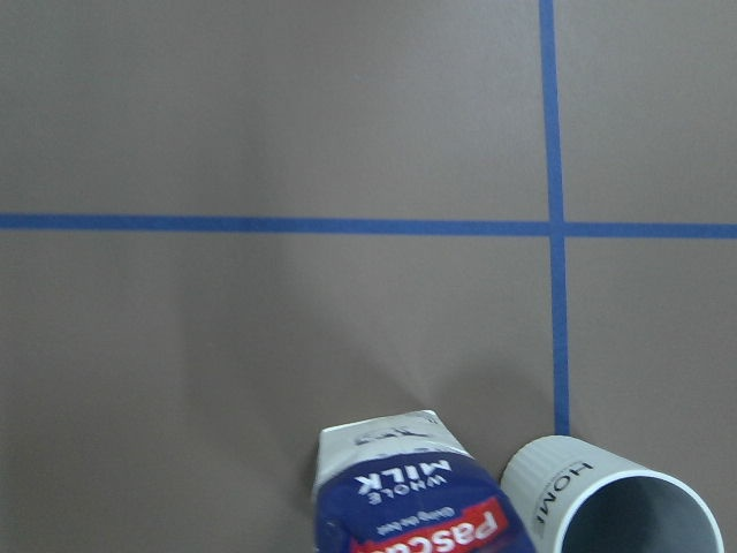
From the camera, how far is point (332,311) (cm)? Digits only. 34.1
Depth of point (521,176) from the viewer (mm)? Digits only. 354
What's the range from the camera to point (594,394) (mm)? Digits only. 347
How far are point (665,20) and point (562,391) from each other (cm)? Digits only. 26.4
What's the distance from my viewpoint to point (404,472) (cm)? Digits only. 21.9
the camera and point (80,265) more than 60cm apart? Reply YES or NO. NO
